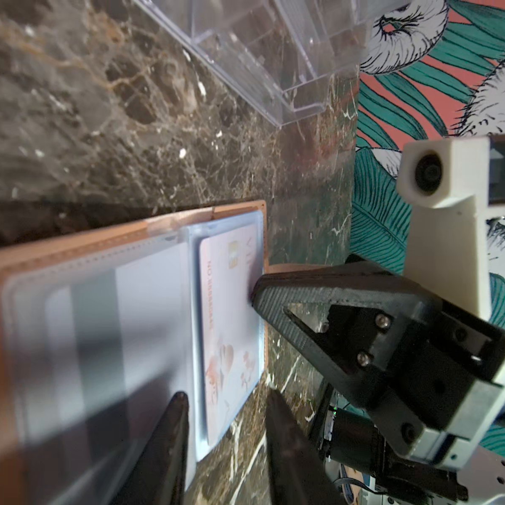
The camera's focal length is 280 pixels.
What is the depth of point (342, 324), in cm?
16.7
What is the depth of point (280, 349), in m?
0.233
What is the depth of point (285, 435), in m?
0.072
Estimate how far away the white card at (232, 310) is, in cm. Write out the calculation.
Actual span ~ 8.9 cm
Edges: (230, 231), (236, 414)
Apparent span = sqrt((236 - 230)**2 + (414 - 231)**2) = 183 px
Depth = focal length * actual span / apparent span = 280 * 8.9 / 183 = 13.6 cm
